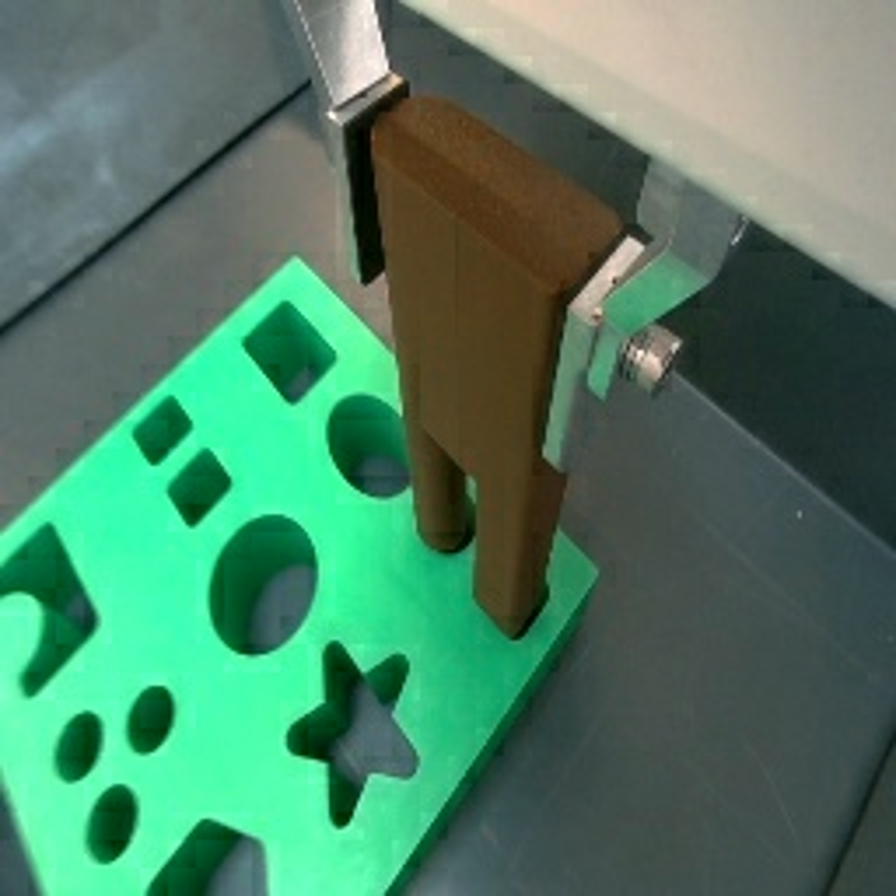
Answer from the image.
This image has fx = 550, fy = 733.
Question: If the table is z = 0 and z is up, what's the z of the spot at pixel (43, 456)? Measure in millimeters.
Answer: 0

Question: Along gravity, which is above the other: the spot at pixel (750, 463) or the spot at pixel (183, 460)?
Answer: spot at pixel (183, 460)

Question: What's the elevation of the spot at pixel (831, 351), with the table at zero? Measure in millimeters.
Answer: 62

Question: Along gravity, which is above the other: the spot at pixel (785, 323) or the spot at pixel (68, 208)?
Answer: spot at pixel (785, 323)

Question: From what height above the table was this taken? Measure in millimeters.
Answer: 291

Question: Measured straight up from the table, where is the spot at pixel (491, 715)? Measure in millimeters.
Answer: 49

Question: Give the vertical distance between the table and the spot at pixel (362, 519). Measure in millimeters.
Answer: 49

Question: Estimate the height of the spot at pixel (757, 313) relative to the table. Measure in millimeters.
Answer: 56

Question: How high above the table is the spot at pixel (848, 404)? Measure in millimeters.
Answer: 46

